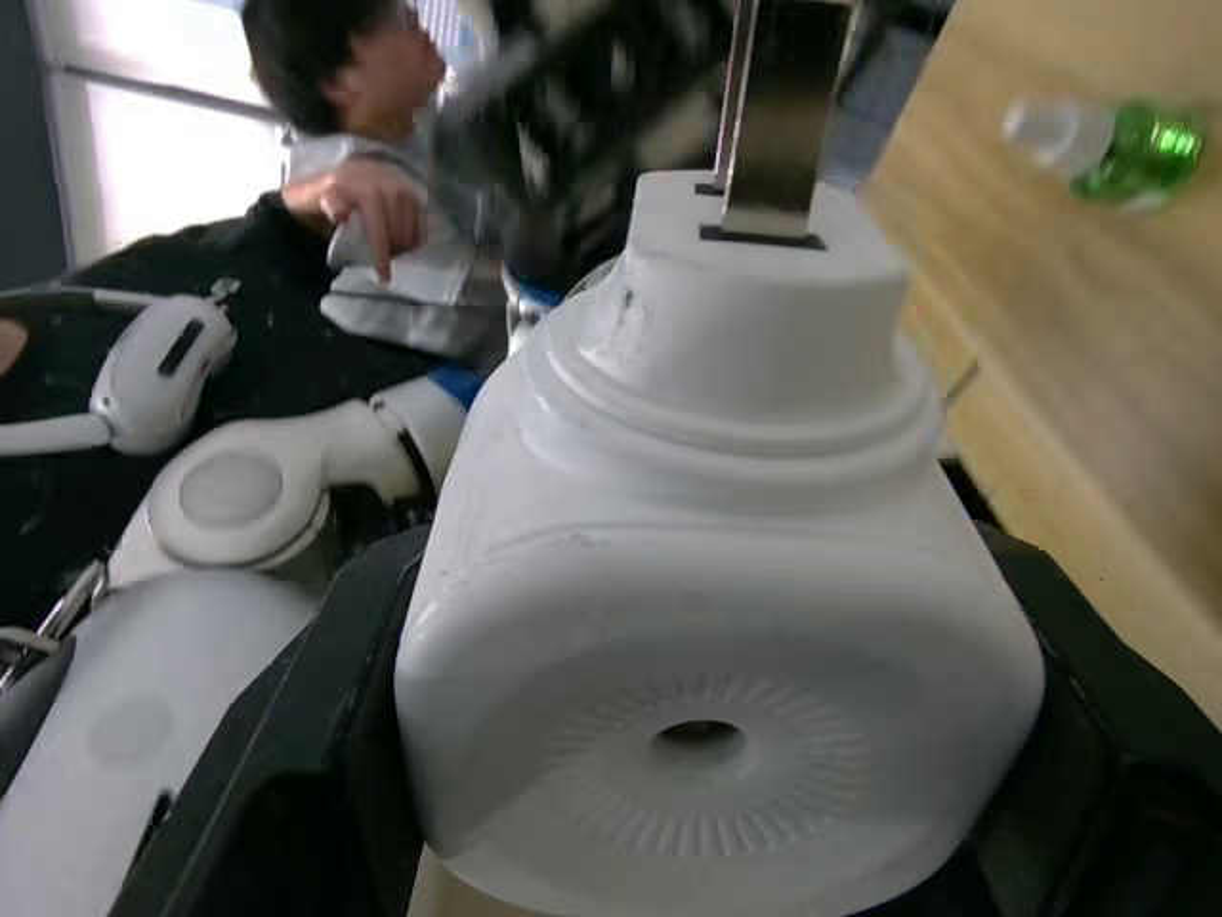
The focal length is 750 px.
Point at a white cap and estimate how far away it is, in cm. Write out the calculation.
Position in the image: (1066, 134)
Endpoints: (1003, 127), (1108, 147)
Span in the image = √((1108 - 1003)² + (147 - 127)²) = 107 px
Physical span ≈ 4.6 cm
Depth = focal length · physical span / span in the image = 750 · 4.6 / 107 = 32.2 cm
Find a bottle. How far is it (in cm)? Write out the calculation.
Position in the image: (1127, 153)
Endpoints: (1005, 128), (1196, 166)
Span in the image = √((1196 - 1005)² + (166 - 128)²) = 195 px
Physical span ≈ 8.5 cm
Depth = focal length · physical span / span in the image = 750 · 8.5 / 195 = 32.7 cm
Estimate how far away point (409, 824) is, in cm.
7.0
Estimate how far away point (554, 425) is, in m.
0.064
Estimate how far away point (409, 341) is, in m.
0.929
